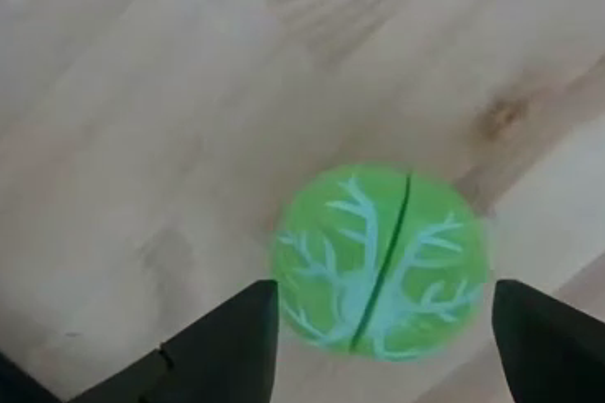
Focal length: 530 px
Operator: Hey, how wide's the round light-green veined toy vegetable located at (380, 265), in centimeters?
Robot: 5.3 cm
